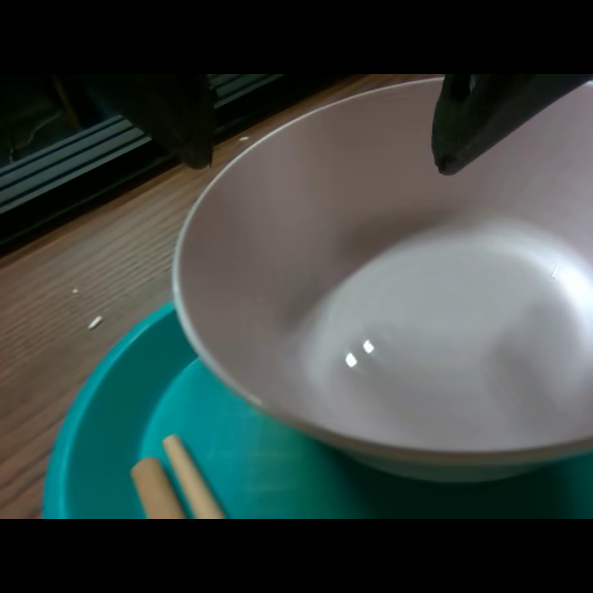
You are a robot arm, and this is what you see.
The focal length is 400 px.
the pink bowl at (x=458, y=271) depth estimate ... 0.122 meters
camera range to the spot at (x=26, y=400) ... 0.141 meters
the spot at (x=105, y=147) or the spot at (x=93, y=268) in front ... The spot at (x=93, y=268)
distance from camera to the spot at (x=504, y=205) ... 0.124 meters
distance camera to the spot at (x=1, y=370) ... 0.154 meters
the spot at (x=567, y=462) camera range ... 0.088 meters
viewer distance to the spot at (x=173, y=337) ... 0.129 meters
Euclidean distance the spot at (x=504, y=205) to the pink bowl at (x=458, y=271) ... 0.027 meters
